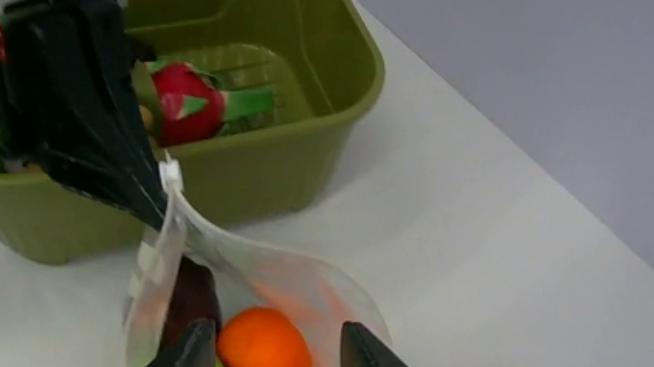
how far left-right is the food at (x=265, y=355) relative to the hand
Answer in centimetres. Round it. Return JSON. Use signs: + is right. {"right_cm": -1}
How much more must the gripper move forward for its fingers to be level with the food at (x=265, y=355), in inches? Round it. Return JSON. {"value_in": 6}
